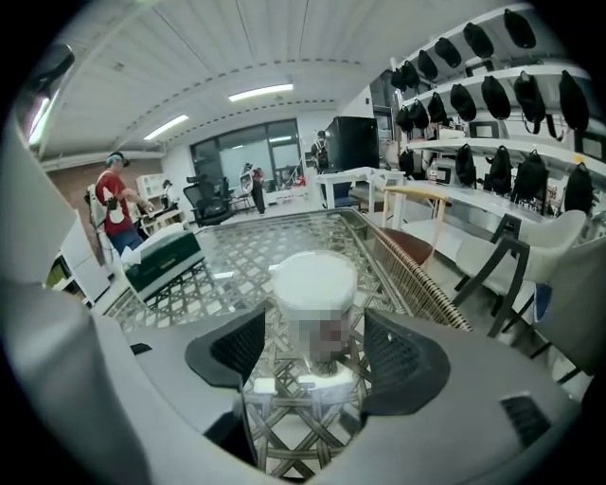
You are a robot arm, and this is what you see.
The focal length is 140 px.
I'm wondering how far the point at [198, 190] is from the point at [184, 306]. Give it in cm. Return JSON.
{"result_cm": 248}
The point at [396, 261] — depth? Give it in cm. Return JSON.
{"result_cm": 22}
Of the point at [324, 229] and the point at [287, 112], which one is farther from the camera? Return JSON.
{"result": "point at [287, 112]"}
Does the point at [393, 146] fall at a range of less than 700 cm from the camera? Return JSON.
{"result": true}
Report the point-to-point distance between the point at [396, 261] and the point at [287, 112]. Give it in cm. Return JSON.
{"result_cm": 481}
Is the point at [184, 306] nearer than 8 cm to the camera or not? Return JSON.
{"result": false}
